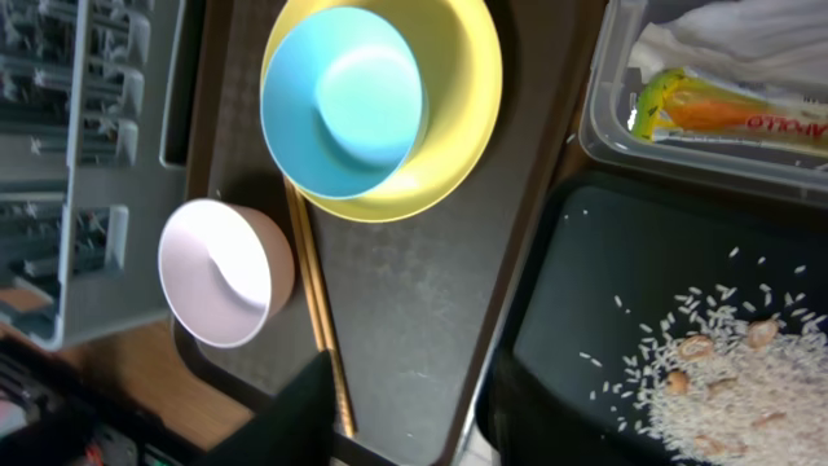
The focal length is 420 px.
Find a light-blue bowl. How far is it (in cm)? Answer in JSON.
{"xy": [343, 95], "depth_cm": 31.4}
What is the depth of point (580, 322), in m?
0.278
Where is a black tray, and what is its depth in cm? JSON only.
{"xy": [653, 237], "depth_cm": 25.5}
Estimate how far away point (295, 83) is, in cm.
30.1
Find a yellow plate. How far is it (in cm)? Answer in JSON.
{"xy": [446, 26], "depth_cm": 28.1}
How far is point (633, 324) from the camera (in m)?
0.265
